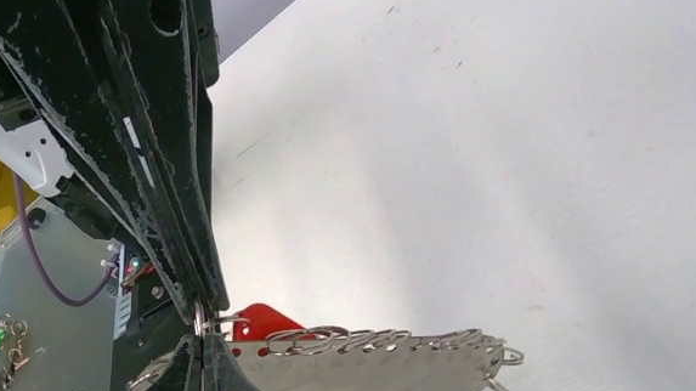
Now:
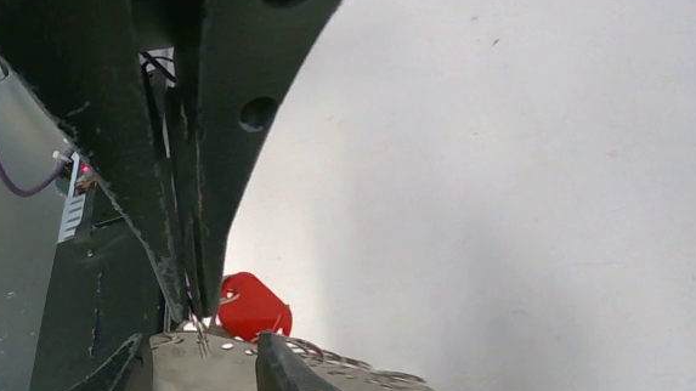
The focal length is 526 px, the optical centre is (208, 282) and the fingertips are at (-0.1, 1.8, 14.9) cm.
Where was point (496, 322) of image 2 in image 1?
[515, 319]
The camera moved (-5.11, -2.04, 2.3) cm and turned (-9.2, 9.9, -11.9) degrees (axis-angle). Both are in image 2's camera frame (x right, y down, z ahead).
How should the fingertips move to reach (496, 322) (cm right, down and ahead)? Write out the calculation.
Match in image 1: (515, 319)
Lens distortion: small
Without the rotation = (515, 319) rotated by (9.2, -9.9, 11.9) degrees = (398, 284)
Shift in x = 398 - 496 = -98 px
Pixels from centre = 398 - 208 = 190 px
Depth = (focal length × move right - pixels from centre × move ahead) / shift = (526 × (-5.11) - 190 × 2.3) / (-98) = (-2687.86 - 437) / (-98) = -3124.86 / (-98) = 31.9 cm
Right of the camera = (x - centre x) × depth / focal length = (496 - 208) × 31.9 / 526 = 17.5 cm
Down from the camera = (y - centre y) × depth / focal length = (322 - 282) × 31.9 / 526 = 2.4 cm
Offset = (right, down, depth) - fingertips = (17.5, 2.4, 31.9) - (-0.1, 1.8, 14.9) = (17.6, 0.6, 17.0) cm
Would closing now pinch that exact spot? no
